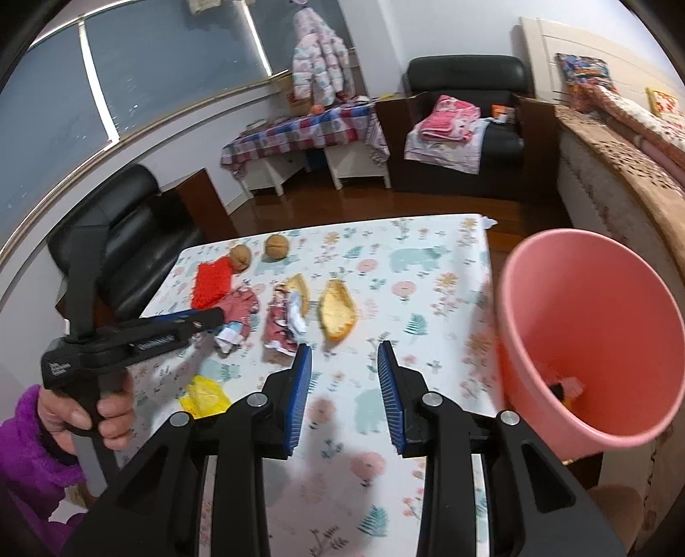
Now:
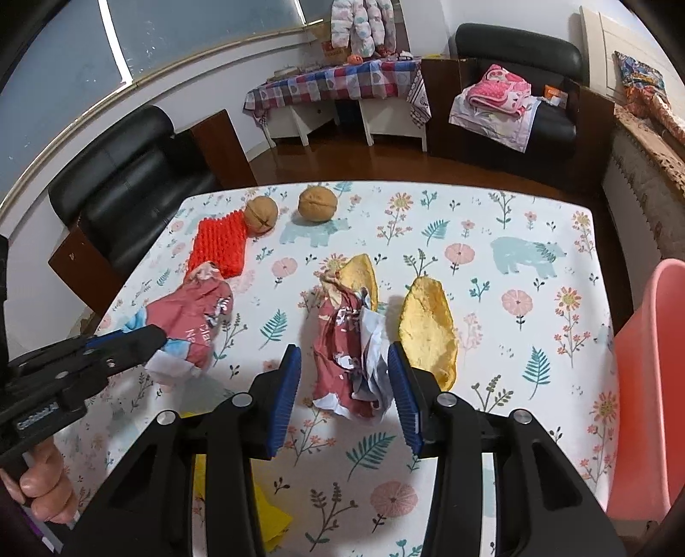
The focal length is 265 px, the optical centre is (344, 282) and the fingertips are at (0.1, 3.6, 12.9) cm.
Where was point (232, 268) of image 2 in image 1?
[223, 294]
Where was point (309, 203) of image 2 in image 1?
[270, 247]
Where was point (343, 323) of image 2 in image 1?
[283, 306]
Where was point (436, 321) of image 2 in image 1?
[344, 305]
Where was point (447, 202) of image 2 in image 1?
[362, 233]
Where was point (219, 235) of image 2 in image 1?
[213, 274]
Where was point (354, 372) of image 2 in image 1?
[287, 328]
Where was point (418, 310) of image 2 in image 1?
[332, 300]
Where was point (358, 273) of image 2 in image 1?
[296, 284]
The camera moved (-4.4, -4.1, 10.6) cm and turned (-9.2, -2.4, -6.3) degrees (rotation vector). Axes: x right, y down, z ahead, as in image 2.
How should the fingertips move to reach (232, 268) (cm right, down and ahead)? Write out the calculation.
In image 1: (223, 294)
Lens distortion: small
Without the rotation = (223, 294) rotated by (9.2, 2.4, 6.3) degrees = (237, 239)
Shift in y = 239 - 268 = -29 px
Pixels from centre = 239 - 282 = -43 px
Depth = (focal length * move down - pixels from centre * move ahead) / shift = (265 * (-4.1) - (-43) * 10.6) / (-29) = (-1086.5 - (-455.8)) / (-29) = -630.7 / (-29) = 21.7 cm
Right of the camera ≈ -9.8 cm
Down from the camera ≈ -1.3 cm
From the fingertips = (right, down, depth) - fingertips = (-9.8, -1.3, 21.7) - (0.1, 3.6, 12.9) = (-9.9, -4.9, 8.8) cm
If I closed now, would that point be between the fingertips? no
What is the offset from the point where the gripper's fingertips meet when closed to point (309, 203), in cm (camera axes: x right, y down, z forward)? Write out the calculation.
In image 1: (270, 247)
Lens distortion: too large to triangulate
Estimated depth ≈ 22.2 cm
Right of the camera ≈ -3.0 cm
Down from the camera ≈ -6.9 cm
From the fingertips = (right, down, depth) - fingertips = (-3.0, -6.9, 22.2) - (0.1, 3.6, 12.9) = (-3.1, -10.5, 9.3) cm
If I closed now, would that point be between the fingertips? no
